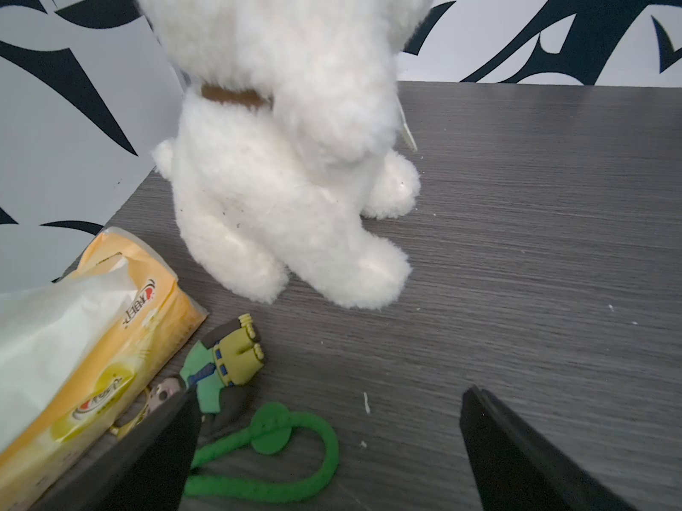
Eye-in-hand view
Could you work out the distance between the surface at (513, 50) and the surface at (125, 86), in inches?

Best guess: 19.6 in.

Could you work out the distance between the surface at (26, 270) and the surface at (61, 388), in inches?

Best guess: 8.5 in.

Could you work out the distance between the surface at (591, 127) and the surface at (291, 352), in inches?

Best guess: 14.8 in.

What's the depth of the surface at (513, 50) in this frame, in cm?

Roughly 37.1 cm from the viewpoint.

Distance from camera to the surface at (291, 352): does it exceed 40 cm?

Nope.

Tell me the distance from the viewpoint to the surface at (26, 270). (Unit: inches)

About 10.2 in from the camera.

